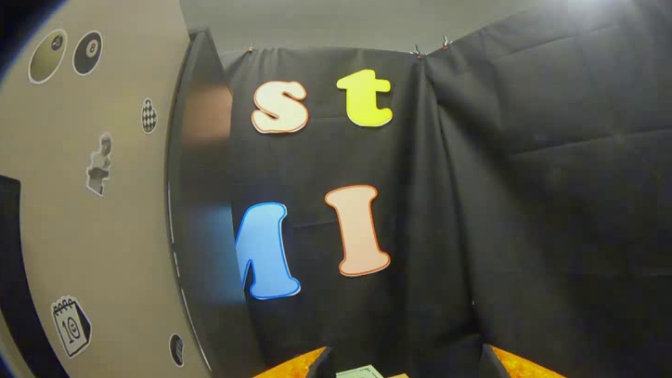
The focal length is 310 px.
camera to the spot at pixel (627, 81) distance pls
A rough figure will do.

~36 centimetres

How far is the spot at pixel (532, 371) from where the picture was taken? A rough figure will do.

~8 centimetres

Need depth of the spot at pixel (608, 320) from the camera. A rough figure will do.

~38 centimetres

